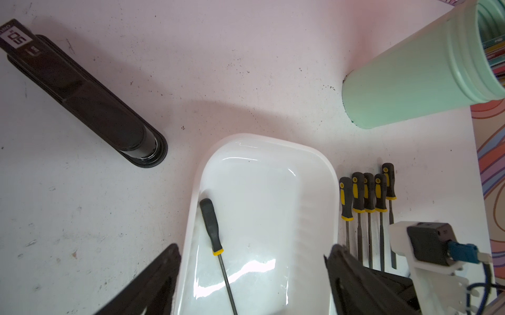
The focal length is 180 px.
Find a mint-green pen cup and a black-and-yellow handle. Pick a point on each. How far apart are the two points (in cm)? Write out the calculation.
Mint-green pen cup: at (432, 74), depth ~ 19.6 cm
Black-and-yellow handle: at (206, 204), depth ~ 20.7 cm
Offset in the image plane ~ 28.9 cm
Depth offset = 20.7 - 19.6 = 1.1 cm
Total distance = sqrt(offset in the image plane**2 + depth offset**2) = sqrt(28.9**2 + 1.1**2) = 28.9 cm
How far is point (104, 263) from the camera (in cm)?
18.1
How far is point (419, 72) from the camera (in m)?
0.20
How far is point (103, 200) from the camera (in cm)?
18.5
